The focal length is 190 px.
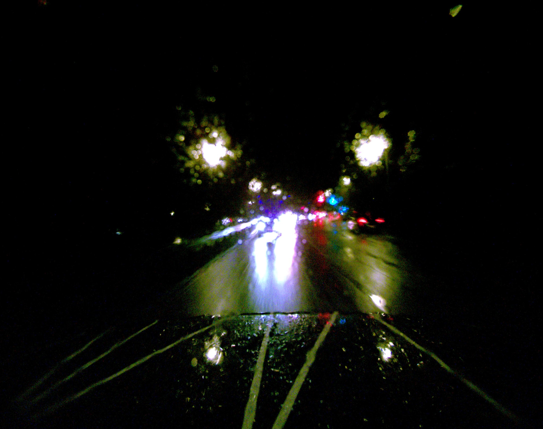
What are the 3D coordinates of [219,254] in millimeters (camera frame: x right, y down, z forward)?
(-2049, 1478, 7378)

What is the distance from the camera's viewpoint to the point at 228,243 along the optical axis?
9918 mm

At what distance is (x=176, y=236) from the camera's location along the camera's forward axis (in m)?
10.3

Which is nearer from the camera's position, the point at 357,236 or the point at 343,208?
the point at 357,236

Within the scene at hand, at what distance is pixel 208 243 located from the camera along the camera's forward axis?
7227 millimetres

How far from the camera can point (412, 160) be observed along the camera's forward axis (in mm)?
20457

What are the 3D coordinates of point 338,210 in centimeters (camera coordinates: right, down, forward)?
(1956, -190, 5641)

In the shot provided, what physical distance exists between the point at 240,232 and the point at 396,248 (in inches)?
721

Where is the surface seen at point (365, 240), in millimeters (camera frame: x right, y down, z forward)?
(5353, 1387, 10937)

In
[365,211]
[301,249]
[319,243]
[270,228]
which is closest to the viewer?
[301,249]

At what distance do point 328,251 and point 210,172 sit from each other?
1634 centimetres

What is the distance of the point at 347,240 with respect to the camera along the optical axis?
36.6ft

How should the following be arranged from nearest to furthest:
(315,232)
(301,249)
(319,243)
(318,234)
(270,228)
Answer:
(301,249) → (319,243) → (270,228) → (318,234) → (315,232)

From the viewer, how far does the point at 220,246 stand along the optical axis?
358 inches

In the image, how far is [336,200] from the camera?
48.8 meters

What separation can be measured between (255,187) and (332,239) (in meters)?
35.9

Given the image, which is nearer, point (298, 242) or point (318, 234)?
point (298, 242)

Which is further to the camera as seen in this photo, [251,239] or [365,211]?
[365,211]

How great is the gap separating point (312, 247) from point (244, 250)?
3.25 m

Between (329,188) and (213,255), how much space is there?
53924 mm

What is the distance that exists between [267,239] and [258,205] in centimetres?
2941

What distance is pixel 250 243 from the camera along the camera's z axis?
11.0 m

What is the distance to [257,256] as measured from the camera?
765 centimetres
